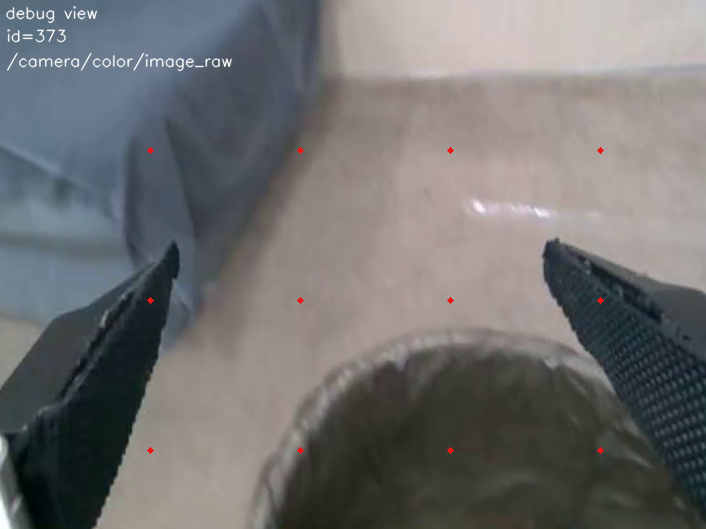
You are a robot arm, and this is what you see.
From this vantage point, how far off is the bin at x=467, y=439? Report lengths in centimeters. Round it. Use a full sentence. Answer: In camera coordinates, the bin at x=467, y=439 has a depth of 34 cm.
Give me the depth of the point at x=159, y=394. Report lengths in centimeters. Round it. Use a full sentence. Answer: Along the camera's viewing axis, the point at x=159, y=394 is 61 cm out.
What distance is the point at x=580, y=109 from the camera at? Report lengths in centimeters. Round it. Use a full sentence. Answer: In this image, the depth of the point at x=580, y=109 is roughly 98 cm.
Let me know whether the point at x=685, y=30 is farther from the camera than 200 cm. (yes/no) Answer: No
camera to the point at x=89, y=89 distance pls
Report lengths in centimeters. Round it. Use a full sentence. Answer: From where the picture was taken, the point at x=89, y=89 is about 54 cm away.
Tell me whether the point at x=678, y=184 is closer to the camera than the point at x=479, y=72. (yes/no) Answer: Yes
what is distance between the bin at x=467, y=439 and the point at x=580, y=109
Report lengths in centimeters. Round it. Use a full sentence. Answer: A straight line from the bin at x=467, y=439 to the point at x=580, y=109 would be 83 cm long.
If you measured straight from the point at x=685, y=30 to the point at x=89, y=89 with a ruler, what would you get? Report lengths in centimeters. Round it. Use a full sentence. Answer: The straight-line distance between the point at x=685, y=30 and the point at x=89, y=89 is 118 cm.
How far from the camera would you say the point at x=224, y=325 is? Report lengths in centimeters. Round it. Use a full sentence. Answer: The estimated depth of the point at x=224, y=325 from the camera is 69 cm.
